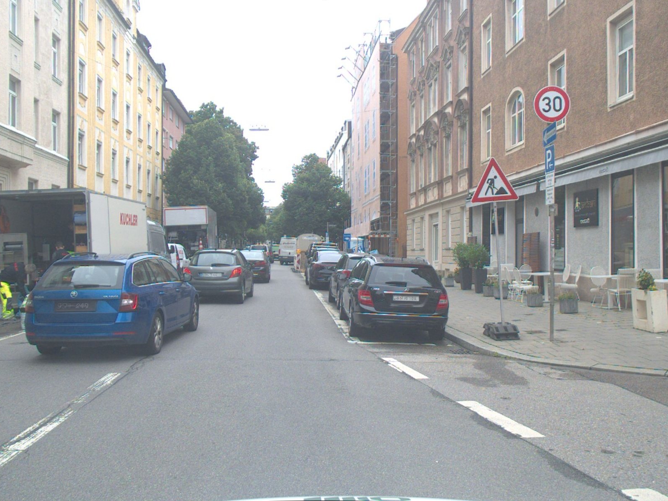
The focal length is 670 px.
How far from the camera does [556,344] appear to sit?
35.9 ft

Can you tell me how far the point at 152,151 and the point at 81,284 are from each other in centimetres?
5033

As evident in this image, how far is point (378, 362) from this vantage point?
372 inches

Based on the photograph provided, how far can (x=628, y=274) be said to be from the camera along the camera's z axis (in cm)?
1517

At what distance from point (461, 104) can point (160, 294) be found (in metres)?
23.3

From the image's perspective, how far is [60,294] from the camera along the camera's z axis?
28.9 ft

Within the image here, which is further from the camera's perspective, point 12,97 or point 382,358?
point 12,97

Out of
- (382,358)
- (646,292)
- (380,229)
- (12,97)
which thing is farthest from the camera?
(380,229)

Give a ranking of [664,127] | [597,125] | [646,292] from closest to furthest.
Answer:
[646,292] → [664,127] → [597,125]

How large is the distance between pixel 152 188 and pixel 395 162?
21.6 m

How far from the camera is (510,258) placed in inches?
966

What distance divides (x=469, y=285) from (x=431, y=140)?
45.8 feet

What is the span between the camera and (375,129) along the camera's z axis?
49426 millimetres

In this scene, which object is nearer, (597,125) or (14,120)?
(597,125)

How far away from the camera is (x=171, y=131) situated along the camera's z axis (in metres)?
67.9

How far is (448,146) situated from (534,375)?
2595cm

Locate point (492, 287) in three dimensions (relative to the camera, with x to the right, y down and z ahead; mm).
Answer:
(4911, 1101, 21059)

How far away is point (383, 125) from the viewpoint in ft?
171

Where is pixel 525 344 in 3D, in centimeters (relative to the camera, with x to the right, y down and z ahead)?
(317, 148, 1121)

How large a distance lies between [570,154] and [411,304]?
974 centimetres

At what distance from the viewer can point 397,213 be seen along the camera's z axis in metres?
47.7

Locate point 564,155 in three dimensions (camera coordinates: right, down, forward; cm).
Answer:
(666, -263, 1961)
